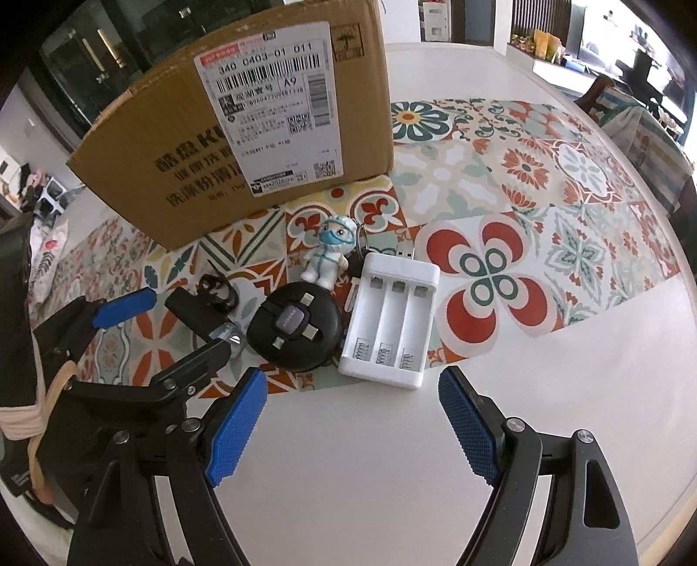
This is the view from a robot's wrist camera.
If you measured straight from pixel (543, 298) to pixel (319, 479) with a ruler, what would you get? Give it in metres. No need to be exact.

It comes to 0.19 m.

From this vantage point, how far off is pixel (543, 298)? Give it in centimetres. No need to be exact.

The depth is 15 cm.

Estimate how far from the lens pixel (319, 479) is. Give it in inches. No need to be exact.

Maybe 5 in.

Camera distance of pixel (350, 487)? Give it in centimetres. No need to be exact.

13 cm, roughly.

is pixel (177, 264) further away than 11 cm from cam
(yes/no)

yes

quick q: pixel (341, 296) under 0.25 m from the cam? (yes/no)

yes

